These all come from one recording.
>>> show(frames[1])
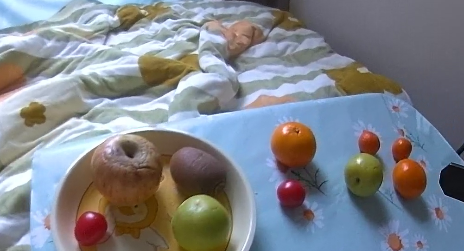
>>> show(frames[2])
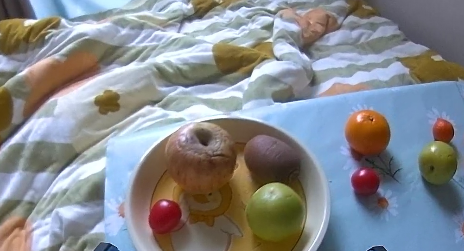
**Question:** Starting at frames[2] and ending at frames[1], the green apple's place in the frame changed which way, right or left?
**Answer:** left

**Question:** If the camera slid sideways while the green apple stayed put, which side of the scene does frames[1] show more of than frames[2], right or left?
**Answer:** right

